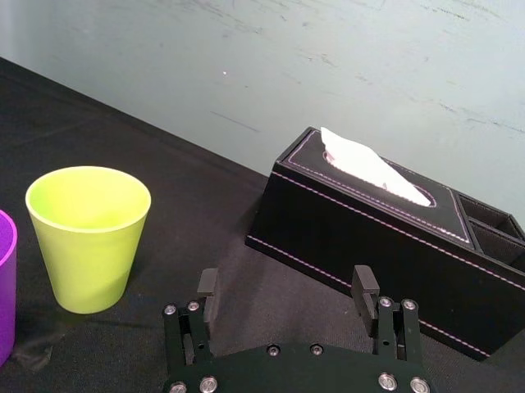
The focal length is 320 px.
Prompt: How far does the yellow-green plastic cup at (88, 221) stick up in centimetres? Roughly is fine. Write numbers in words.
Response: eight centimetres

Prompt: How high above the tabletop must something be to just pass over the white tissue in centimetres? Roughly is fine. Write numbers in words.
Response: eleven centimetres

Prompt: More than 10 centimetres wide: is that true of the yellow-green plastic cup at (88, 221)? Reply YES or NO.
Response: NO

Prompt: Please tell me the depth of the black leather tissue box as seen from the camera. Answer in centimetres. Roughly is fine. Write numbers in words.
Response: twenty-five centimetres

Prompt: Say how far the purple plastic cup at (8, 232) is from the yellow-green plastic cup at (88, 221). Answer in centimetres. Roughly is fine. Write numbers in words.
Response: seven centimetres

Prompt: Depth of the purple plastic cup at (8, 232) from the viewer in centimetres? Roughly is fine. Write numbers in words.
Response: fifteen centimetres

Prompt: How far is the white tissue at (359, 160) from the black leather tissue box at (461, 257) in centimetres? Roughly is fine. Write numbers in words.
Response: twelve centimetres

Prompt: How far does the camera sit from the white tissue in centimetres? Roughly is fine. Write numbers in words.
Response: thirty centimetres

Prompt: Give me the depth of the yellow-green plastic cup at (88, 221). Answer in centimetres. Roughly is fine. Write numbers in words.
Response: twenty-two centimetres

